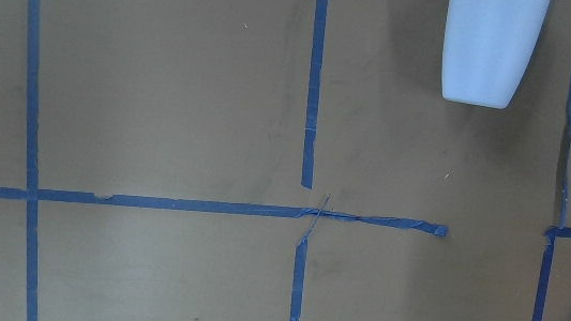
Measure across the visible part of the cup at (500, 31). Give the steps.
Actual size ≈ 7.2 cm
Edges: (445, 21), (538, 39)
Size in pixels = √((538 − 445)² + (39 − 21)²) = 95 px
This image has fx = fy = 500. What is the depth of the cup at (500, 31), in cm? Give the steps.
Distance = focal length × actual size ÷ size in pixels = 500 × 7.2 ÷ 95 = 37.9 cm
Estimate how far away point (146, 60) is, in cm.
42.9
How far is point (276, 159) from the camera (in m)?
0.45
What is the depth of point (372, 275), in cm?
47.3
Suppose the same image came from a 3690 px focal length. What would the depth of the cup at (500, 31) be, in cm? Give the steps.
Distance = focal length × actual size ÷ size in pixels = 3690 × 7.2 ÷ 95 = 279.7 cm
